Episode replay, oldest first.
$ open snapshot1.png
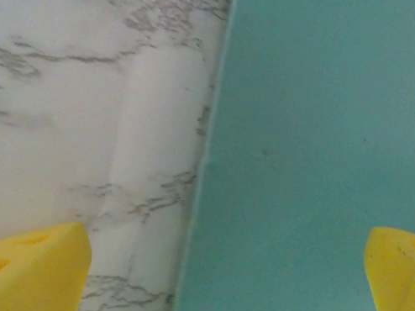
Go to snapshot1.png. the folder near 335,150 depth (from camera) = 15.0 centimeters
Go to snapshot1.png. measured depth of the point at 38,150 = 9.2 centimeters
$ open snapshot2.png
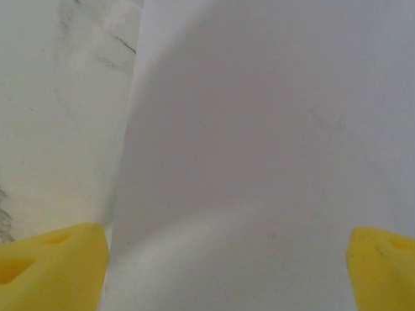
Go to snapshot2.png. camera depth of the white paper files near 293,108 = 13.5 centimeters
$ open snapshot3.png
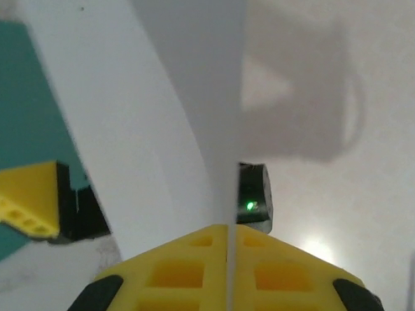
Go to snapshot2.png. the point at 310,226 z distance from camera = 15.2 centimeters
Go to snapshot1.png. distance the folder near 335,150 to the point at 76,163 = 11.1 centimeters
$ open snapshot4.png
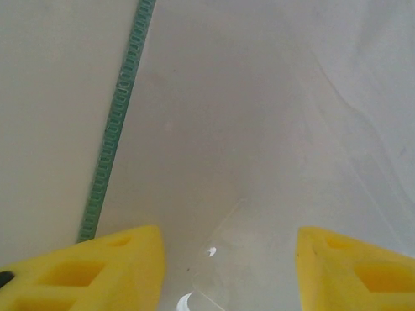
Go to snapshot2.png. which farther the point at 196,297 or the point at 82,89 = the point at 196,297
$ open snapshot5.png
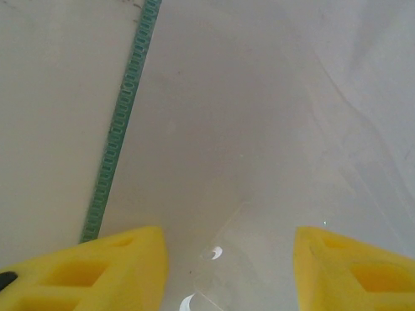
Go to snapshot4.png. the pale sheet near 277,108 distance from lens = 10.6 centimeters
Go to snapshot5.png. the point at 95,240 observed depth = 8.3 centimeters
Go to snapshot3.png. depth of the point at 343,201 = 66.3 centimeters
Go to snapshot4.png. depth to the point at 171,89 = 9.1 centimeters
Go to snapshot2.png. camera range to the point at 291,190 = 14.2 centimeters
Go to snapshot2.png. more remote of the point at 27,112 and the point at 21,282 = the point at 27,112
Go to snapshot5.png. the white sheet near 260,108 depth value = 10.3 centimeters
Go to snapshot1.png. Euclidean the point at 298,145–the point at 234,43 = 5.0 centimeters
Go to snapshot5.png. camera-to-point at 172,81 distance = 9.1 centimeters
